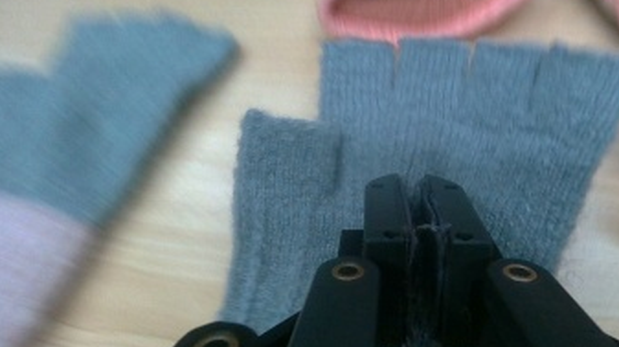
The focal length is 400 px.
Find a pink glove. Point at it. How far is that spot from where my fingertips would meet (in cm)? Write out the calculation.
Where the fingertips would meet: pixel (402, 215), depth ≈ 11.2 cm
Pink glove: pixel (386, 6), depth ≈ 16.4 cm
Ahead = object depth - fingertip depth = 16.4 - 11.2 = 5.2 cm
Right of the fingertips ≈ -0.2 cm
Down from the fingertips ≈ -8.3 cm
Distance = sqrt(ahead^2 + right^2 + down^2) = sqrt(5.2^2 + (-0.2)^2 + (-8.3)^2) = 9.8 cm
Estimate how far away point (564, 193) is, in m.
0.101
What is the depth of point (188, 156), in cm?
16.2
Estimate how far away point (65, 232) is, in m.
0.135
